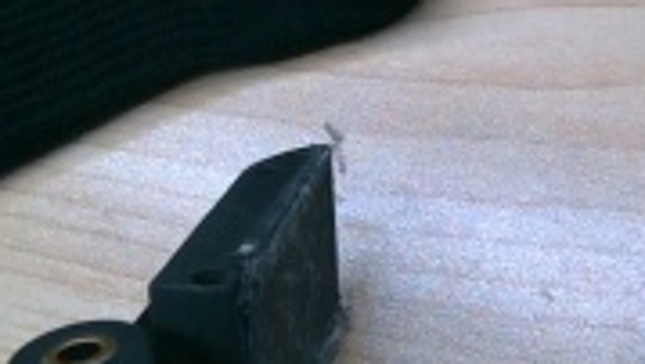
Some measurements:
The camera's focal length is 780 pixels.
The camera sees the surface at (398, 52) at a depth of 12.7 centimeters.
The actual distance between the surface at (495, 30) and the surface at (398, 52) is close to 1.6 centimeters.
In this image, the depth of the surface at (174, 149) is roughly 12.5 centimeters.
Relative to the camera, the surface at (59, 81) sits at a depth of 13.0 centimeters.
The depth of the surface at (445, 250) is 10.9 centimeters.
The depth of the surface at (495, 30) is 12.6 centimeters.
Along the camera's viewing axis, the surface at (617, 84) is 11.7 centimeters out.
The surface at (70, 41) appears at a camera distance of 13.4 centimeters.
